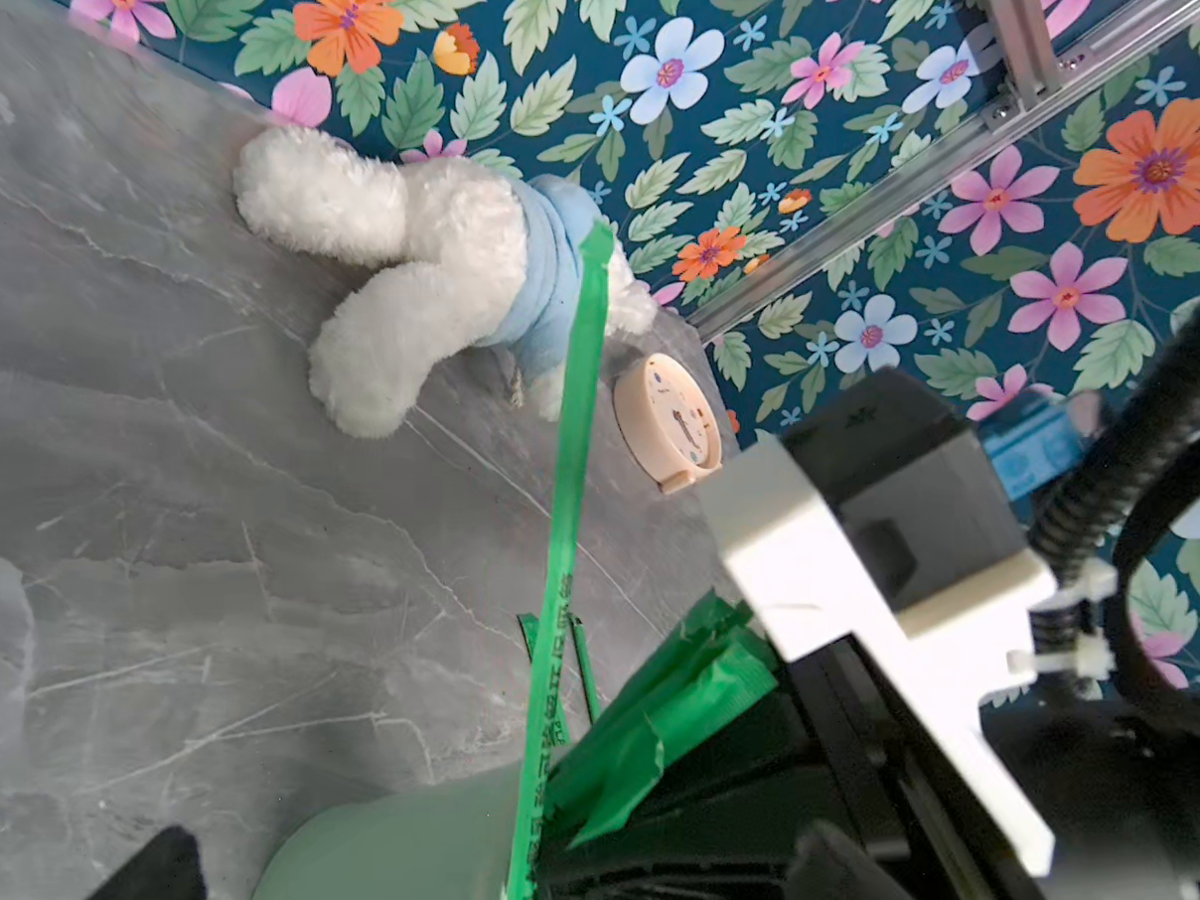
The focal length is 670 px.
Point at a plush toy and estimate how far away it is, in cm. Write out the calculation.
Location: (472, 234)
Edge pixels: (372, 437), (424, 159)
Span in the image = √((424 - 372)² + (437 - 159)²) = 283 px
Actual span ≈ 16.9 cm
Distance from the camera = focal length × actual span / span in the image = 670 × 16.9 / 283 = 40.0 cm
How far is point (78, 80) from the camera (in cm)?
37.1
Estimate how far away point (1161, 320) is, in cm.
61.0
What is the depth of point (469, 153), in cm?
57.2
